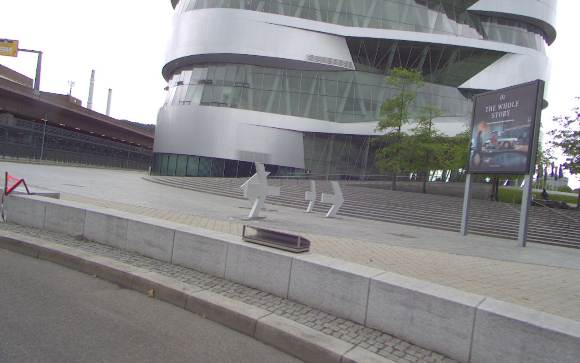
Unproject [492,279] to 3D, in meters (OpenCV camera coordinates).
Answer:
(3.86, 1.79, 6.56)

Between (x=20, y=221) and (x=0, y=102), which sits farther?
(x=0, y=102)

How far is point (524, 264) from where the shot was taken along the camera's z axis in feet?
28.1

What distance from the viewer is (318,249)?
750 centimetres

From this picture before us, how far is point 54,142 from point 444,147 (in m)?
65.8

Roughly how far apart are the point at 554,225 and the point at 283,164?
3924 cm

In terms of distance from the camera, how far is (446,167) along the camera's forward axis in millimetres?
37640

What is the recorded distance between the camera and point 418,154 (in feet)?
115

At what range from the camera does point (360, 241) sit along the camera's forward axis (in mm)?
9124

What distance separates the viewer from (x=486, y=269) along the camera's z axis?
749 cm

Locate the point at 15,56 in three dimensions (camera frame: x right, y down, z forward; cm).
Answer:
(-4686, -2055, 6191)

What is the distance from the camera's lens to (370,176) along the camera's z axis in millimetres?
63402

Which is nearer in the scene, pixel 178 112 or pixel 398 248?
pixel 398 248

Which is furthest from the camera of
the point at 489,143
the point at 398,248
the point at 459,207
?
the point at 459,207

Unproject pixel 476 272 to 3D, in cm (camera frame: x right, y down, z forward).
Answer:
(381, 179, 703)

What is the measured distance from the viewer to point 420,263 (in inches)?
287

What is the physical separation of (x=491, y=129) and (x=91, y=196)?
645 inches

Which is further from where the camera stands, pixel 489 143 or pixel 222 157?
pixel 222 157

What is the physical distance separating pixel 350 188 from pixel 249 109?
25.7 m

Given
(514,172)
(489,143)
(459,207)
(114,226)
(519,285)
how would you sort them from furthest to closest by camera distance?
(459,207) > (489,143) > (514,172) > (519,285) > (114,226)

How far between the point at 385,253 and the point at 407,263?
804 mm

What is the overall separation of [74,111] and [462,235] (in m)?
77.1

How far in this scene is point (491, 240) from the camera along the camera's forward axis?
15.3m
